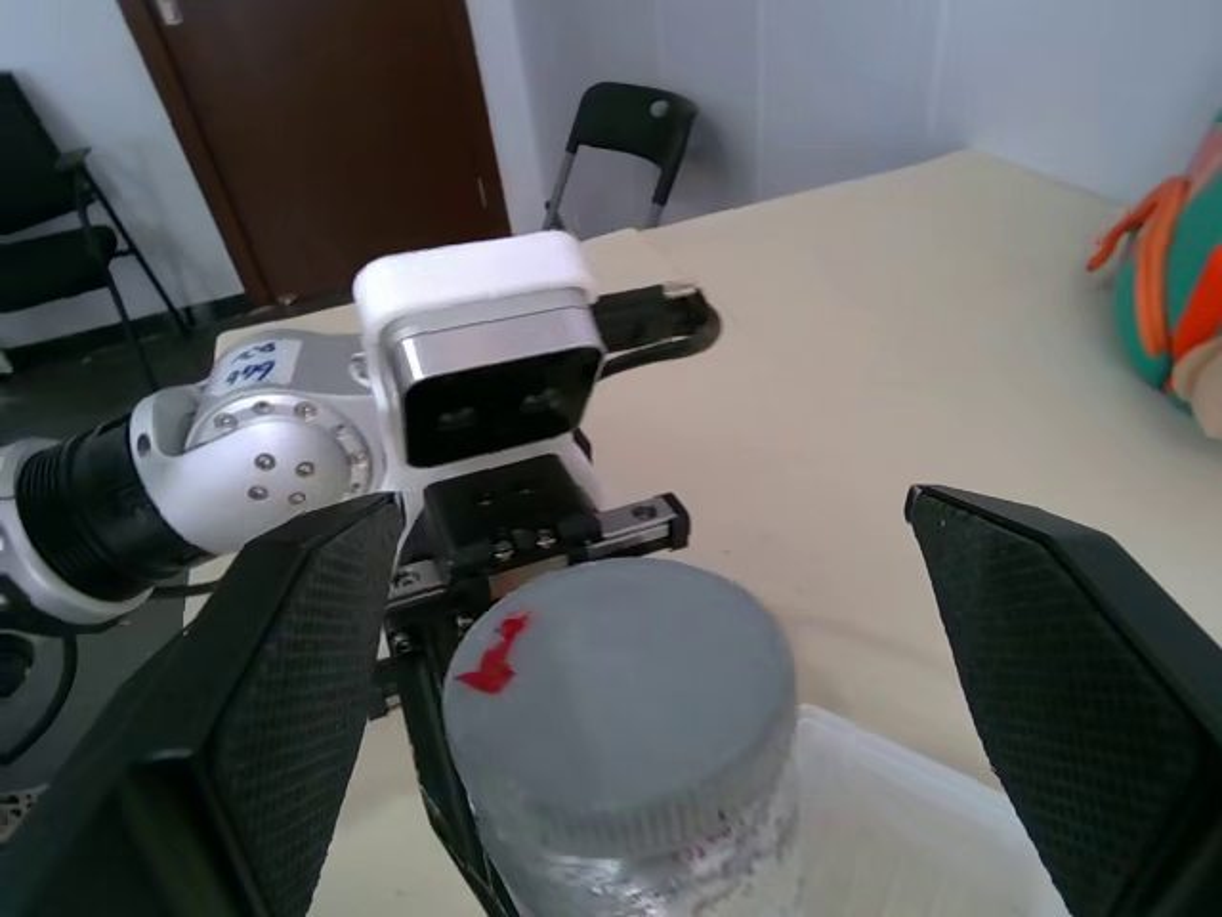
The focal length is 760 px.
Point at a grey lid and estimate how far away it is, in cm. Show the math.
Location: (638, 725)
Endpoints: (443, 707), (795, 707)
Size in pixels = 795 - 443 = 352 px
Actual size: about 4.9 cm
Depth = focal length * actual size / size in pixels = 760 * 4.9 / 352 = 10.6 cm
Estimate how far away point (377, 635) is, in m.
0.091
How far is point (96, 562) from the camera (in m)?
0.243
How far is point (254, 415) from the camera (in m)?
0.235
